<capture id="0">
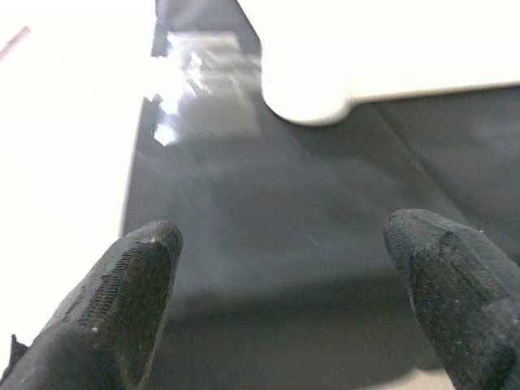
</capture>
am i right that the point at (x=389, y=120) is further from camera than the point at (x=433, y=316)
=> yes
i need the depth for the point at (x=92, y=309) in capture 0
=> 6.1cm
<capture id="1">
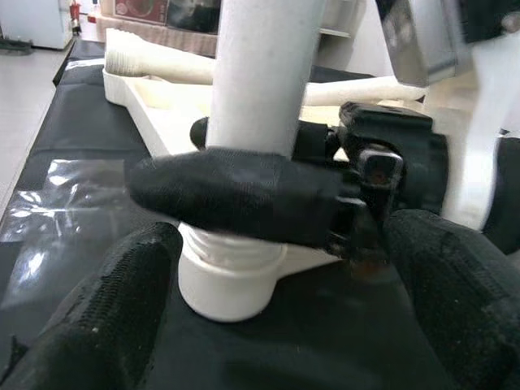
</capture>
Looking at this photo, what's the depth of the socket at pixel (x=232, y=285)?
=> 16.6cm
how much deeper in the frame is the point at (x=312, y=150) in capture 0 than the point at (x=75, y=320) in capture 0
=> 16.0cm
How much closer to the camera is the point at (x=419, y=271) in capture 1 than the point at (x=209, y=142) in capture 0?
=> 14.2cm
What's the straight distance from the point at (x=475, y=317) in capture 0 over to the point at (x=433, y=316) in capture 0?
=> 1.3cm
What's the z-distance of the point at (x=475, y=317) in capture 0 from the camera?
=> 6.2cm
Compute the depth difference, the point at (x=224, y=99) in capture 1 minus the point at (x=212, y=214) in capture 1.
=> 2.3cm
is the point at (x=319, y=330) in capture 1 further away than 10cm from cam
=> yes
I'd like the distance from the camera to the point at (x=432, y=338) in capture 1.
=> 7.4cm
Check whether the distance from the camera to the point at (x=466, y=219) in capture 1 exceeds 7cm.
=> yes
